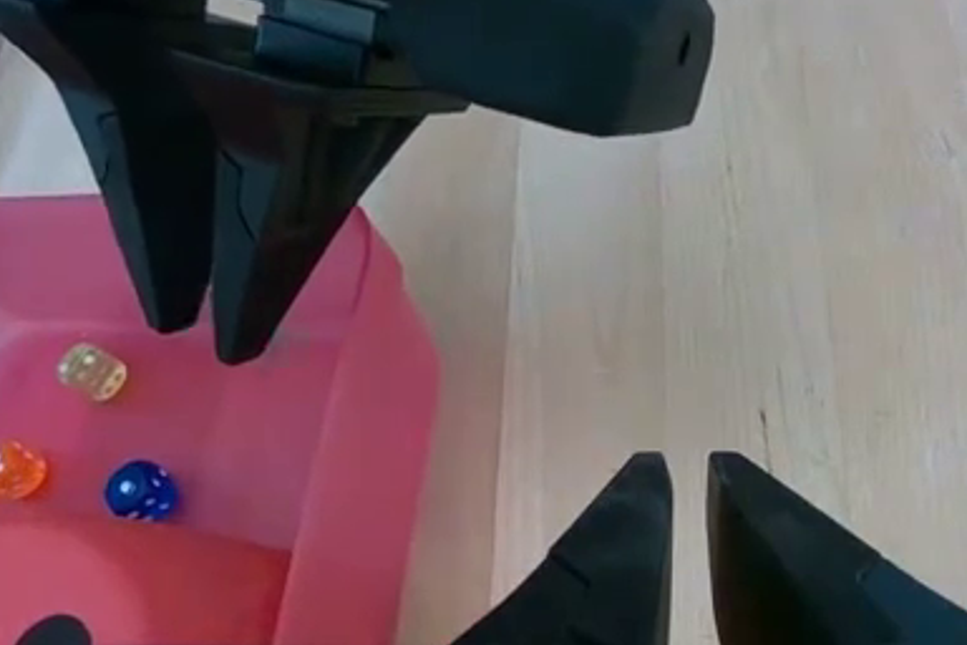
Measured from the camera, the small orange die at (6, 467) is 10 in away.
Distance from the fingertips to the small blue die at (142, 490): 8 in.
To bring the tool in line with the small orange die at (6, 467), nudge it left.
